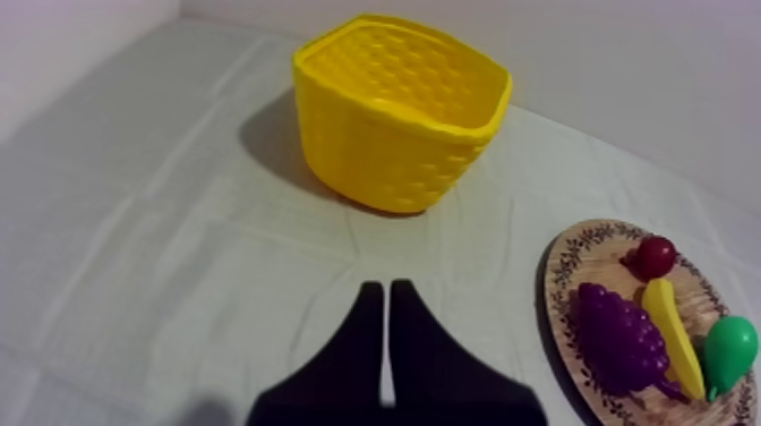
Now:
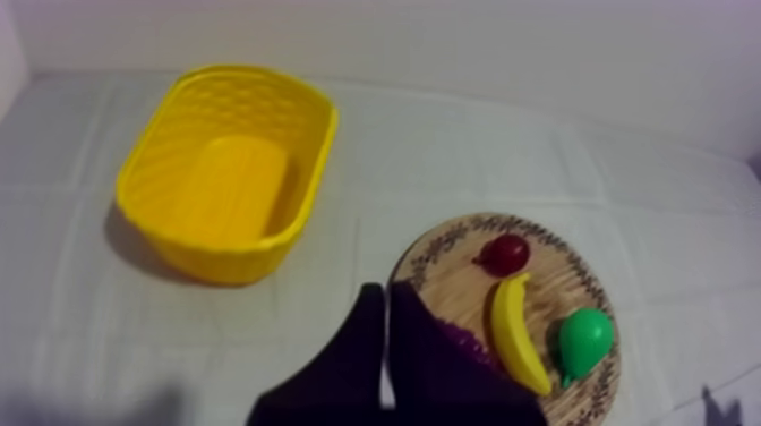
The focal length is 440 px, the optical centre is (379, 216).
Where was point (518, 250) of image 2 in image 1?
[665, 251]
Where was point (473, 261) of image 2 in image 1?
[620, 260]
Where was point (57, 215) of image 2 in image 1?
[188, 113]
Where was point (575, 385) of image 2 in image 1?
[720, 401]
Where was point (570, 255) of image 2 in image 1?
[702, 281]
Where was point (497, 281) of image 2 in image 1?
[642, 285]
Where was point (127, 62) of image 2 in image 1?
[287, 29]
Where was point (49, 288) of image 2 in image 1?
[157, 163]
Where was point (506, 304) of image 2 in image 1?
[662, 298]
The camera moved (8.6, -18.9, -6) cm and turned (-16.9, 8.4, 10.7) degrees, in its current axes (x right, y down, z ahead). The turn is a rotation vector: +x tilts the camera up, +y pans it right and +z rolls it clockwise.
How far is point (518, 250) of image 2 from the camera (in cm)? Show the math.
Same point in image 1: (665, 251)
Lens distortion: too large to triangulate
Estimated depth ≈ 51.2 cm
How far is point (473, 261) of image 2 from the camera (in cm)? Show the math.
Same point in image 1: (620, 260)
Lens distortion: too large to triangulate
Estimated depth ≈ 53.9 cm
